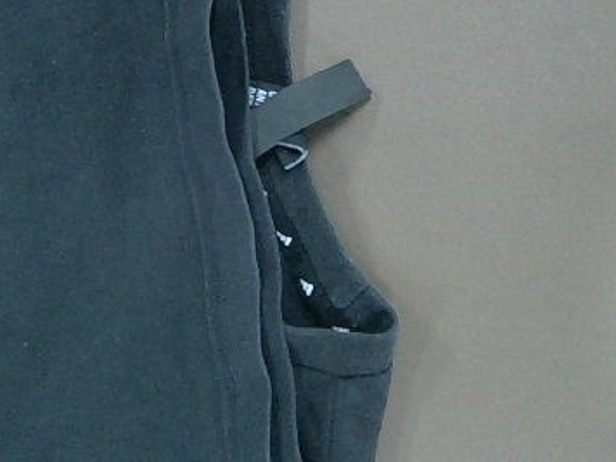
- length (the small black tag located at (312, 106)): 4 cm
